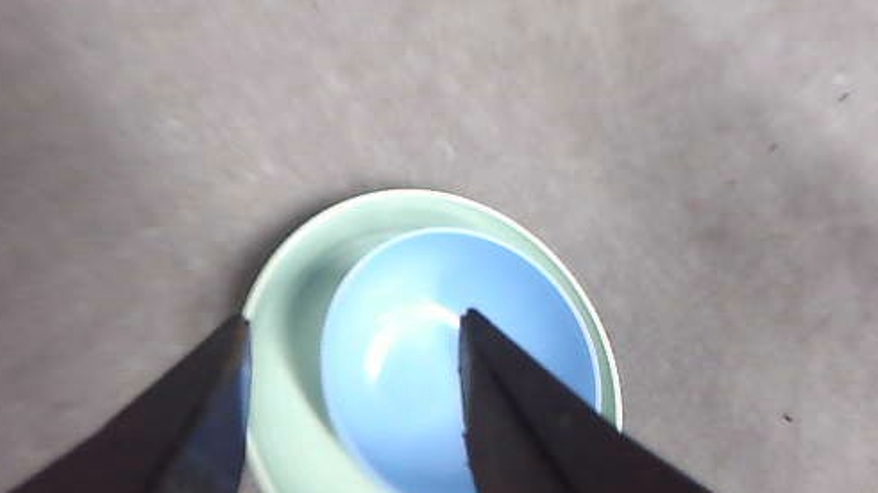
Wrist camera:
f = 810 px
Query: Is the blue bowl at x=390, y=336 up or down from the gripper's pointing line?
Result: Down.
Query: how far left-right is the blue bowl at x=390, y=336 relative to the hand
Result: Right 0.6 inches.
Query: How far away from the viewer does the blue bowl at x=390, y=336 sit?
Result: About 16.8 inches.
